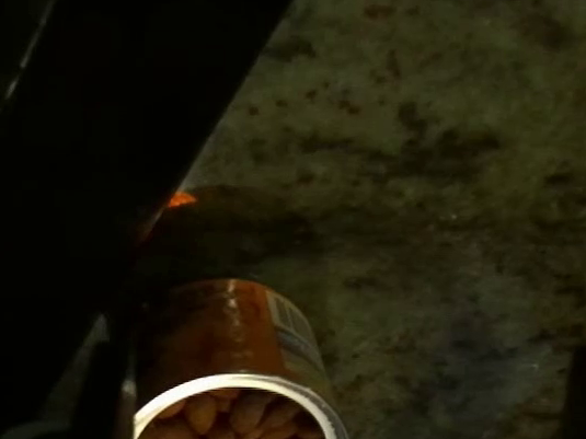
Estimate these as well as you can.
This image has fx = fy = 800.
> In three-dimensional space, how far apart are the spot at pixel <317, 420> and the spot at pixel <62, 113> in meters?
0.14
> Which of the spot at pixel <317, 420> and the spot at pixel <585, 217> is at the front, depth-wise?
spot at pixel <317, 420>
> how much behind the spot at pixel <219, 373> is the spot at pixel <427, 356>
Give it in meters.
0.10
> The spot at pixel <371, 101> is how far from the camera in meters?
0.29
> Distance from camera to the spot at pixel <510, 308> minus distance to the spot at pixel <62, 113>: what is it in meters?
0.08
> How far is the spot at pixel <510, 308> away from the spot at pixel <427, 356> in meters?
0.04
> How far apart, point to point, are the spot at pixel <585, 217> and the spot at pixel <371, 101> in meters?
0.10
